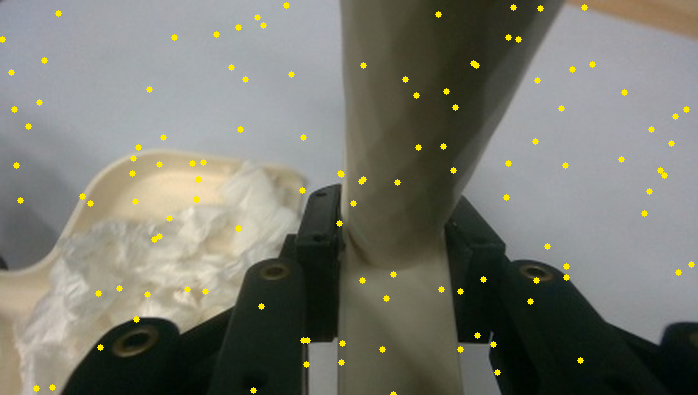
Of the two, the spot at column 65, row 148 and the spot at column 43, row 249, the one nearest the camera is the spot at column 43, row 249.
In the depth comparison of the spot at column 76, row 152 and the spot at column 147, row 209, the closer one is the spot at column 147, row 209.
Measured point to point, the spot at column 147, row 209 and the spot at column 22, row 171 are 0.11 m apart.
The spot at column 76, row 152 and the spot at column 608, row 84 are 0.35 m apart.
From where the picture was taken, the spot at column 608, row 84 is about 0.23 m away.
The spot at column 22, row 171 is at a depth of 0.22 m.
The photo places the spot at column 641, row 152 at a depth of 0.21 m.
